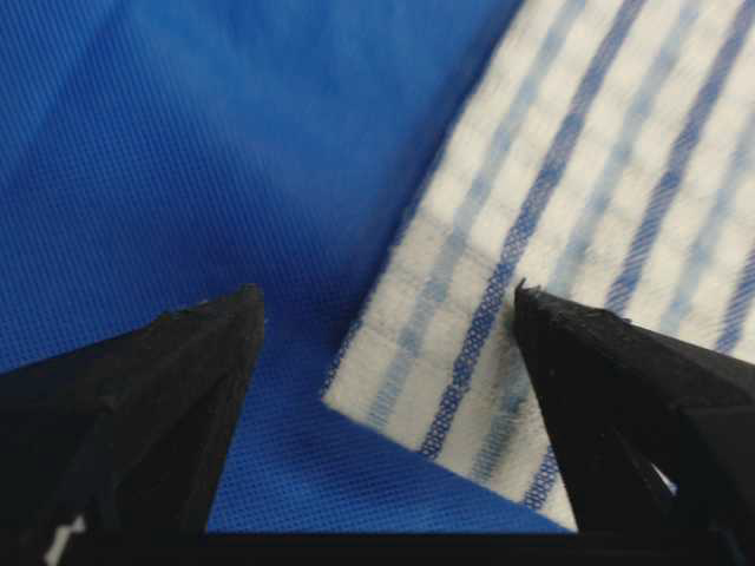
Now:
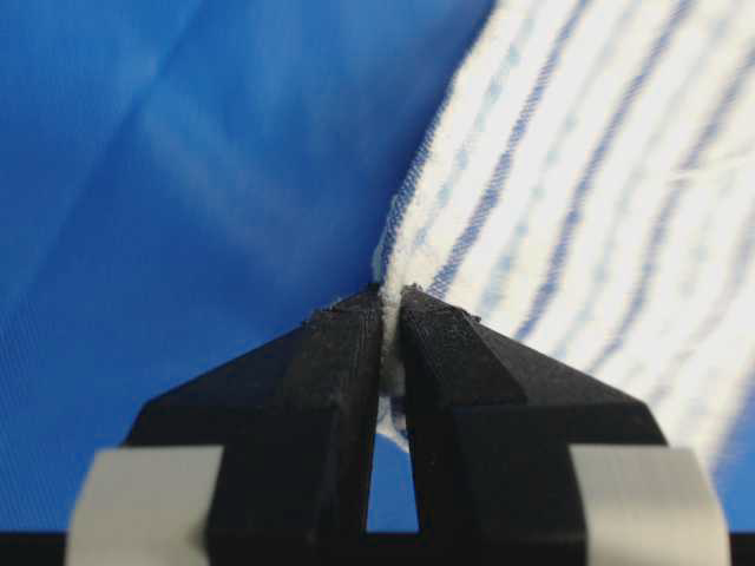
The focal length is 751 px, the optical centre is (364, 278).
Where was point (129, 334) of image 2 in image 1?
[113, 271]
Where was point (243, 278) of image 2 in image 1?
[257, 202]
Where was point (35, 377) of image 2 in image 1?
out of view
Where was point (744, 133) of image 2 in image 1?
out of view
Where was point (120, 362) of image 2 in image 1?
[102, 307]
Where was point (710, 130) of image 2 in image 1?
out of view
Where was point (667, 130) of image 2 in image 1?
out of view
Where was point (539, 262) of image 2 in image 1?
[630, 182]
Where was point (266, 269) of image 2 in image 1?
[285, 191]
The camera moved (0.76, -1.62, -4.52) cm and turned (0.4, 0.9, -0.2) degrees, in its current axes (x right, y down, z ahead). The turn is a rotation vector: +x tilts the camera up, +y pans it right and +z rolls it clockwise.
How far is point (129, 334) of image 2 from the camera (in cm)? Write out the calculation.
In image 1: (113, 271)
Lens distortion: small
Corrected for the turn = (113, 271) rotated by (-0.4, -0.9, 0.2) degrees = (100, 275)
Disparity in y = 275 - 334 = -59 px
Pixels from centre = 275 - 278 = -3 px
Depth = (focal length * move down - pixels from centre * move ahead) / disparity = (751 * (-1.62) - (-3) * (-4.52)) / (-59) = (-1216.62 - 13.56) / (-59) = -1230.18 / (-59) = 20.9 cm
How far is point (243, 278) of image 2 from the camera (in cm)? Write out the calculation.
In image 1: (257, 202)
Lens distortion: small
Corrected for the turn = (257, 202) rotated by (-0.4, -0.9, 0.2) degrees = (245, 207)
Disparity in y = 207 - 278 = -71 px
Pixels from centre = 207 - 278 = -71 px
Depth = (focal length * move down - pixels from centre * move ahead) / disparity = (751 * (-1.62) - (-71) * (-4.52)) / (-71) = (-1216.62 - 320.92) / (-71) = -1537.54 / (-71) = 21.7 cm
